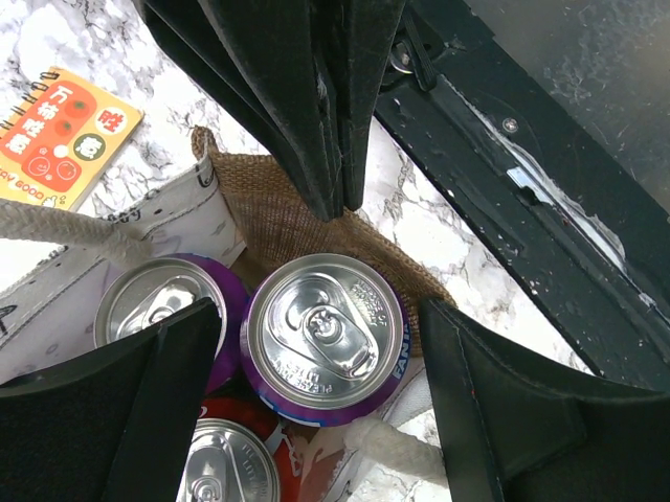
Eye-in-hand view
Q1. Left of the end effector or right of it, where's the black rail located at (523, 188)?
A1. From what I can see, right.

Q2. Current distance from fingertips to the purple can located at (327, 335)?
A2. Something like 1.4 centimetres.

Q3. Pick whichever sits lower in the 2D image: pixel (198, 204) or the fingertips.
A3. The fingertips are lower in the 2D image.

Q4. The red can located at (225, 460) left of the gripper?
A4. yes

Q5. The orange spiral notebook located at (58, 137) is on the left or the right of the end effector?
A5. Pretty sure it's left.

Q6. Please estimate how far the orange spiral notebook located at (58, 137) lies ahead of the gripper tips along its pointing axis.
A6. 17.7 centimetres or so.

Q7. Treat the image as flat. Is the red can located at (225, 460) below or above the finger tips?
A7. The red can located at (225, 460) appears below the finger tips in the image.

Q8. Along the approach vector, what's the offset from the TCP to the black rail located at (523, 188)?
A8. Close to 15.5 centimetres.

